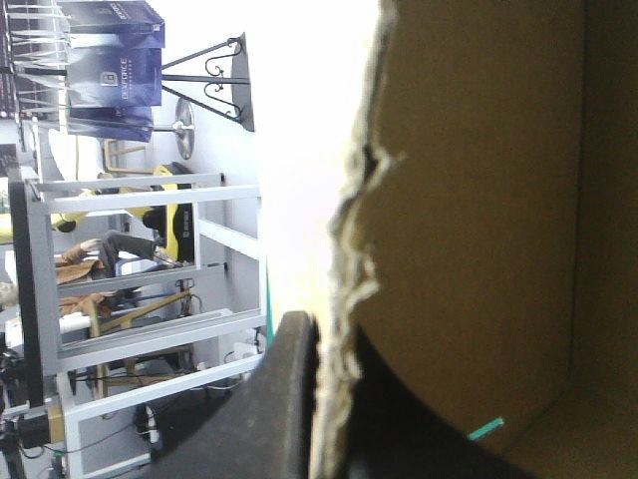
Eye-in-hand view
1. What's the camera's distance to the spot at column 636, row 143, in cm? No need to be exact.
20 centimetres
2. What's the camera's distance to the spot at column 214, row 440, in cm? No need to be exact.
7 centimetres
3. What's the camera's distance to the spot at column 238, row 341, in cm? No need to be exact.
333 centimetres
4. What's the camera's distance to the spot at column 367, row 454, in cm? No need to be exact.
6 centimetres
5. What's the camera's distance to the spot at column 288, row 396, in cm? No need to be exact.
8 centimetres
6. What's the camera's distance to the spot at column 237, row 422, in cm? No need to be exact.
7 centimetres
